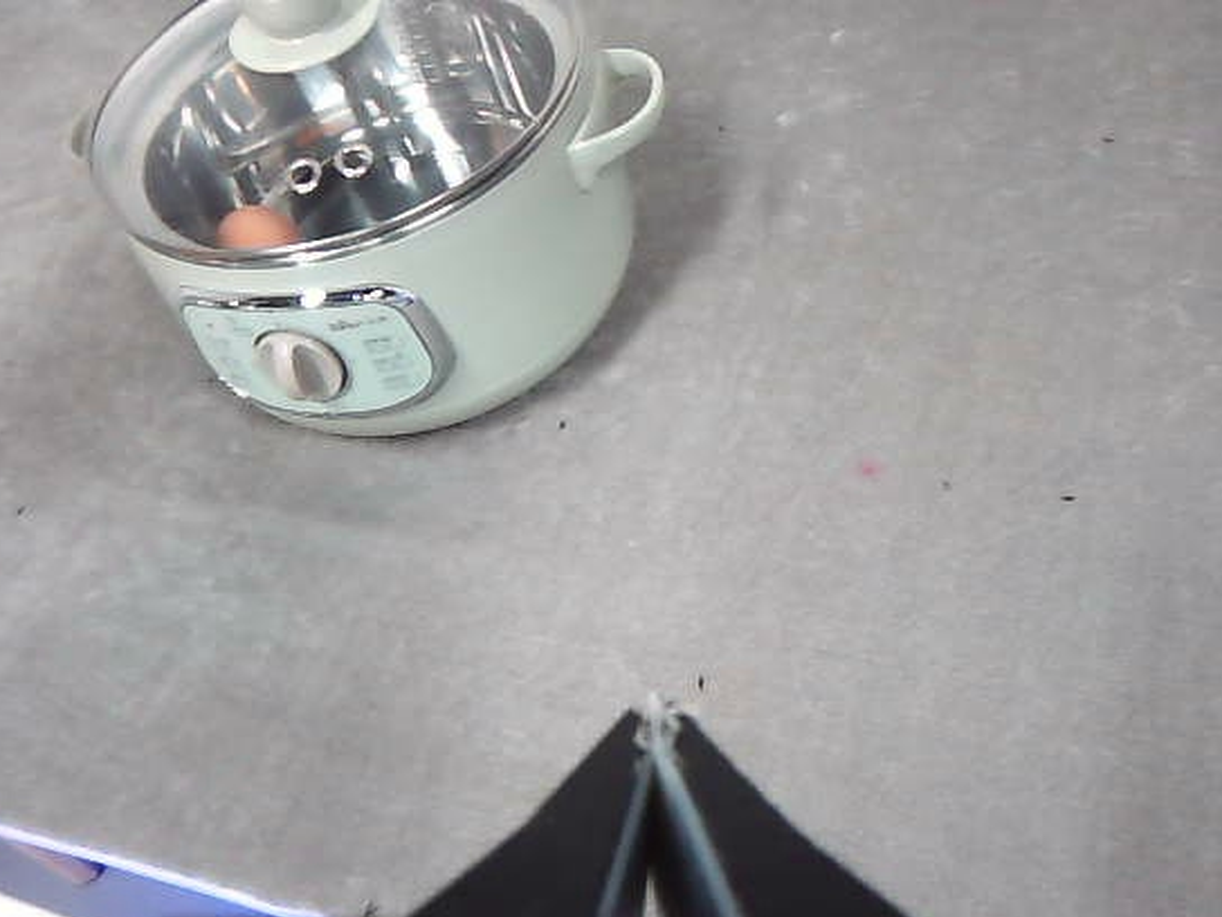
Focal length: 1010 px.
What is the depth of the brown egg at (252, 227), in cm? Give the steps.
Actual span: about 4.1 cm
Opposite edges: (219, 227), (295, 227)
Span in pixels = 295 - 219 = 76 px
Distance from the camera = focal length * actual span / span in pixels = 1010 * 4.1 / 76 = 54.5 cm
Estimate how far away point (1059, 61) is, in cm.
60.9
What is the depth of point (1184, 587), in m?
0.42
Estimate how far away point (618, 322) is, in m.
0.55
